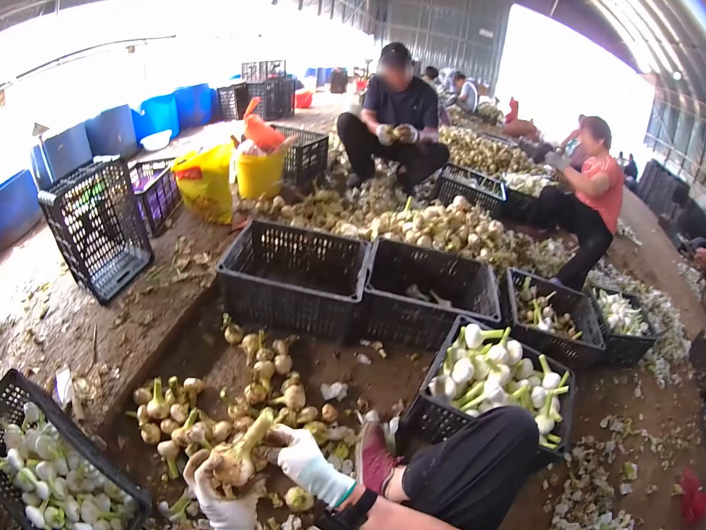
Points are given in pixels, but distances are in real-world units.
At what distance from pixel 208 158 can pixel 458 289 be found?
112.8 cm

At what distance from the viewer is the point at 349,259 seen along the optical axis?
3.566 ft

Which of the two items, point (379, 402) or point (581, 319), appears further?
point (581, 319)

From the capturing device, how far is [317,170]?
159.8cm

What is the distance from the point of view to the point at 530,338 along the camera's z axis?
2.818 feet

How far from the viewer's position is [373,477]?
0.56 meters

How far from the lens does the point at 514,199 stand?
5.959ft

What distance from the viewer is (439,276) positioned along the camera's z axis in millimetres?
1127

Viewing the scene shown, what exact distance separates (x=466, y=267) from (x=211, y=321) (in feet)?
3.10

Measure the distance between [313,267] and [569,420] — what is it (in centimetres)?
101.2

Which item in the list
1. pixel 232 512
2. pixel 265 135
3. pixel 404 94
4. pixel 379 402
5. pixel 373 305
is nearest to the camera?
pixel 232 512

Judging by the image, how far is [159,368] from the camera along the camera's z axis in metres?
0.77

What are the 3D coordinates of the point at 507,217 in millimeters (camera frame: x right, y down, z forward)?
(1035, -326, 1811)

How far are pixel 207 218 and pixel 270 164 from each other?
1.328ft

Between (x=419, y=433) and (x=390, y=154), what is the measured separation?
158.2cm

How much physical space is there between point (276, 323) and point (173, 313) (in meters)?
0.34

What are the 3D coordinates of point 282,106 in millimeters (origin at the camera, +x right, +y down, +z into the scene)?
(-738, -1783, 2958)

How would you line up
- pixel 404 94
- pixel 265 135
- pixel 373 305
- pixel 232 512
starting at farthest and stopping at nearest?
1. pixel 404 94
2. pixel 265 135
3. pixel 373 305
4. pixel 232 512

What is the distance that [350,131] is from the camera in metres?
1.64

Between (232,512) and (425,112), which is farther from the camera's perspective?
(425,112)

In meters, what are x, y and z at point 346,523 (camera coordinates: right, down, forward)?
(0.001, 0.351, 0.298)

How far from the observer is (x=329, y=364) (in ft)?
2.96
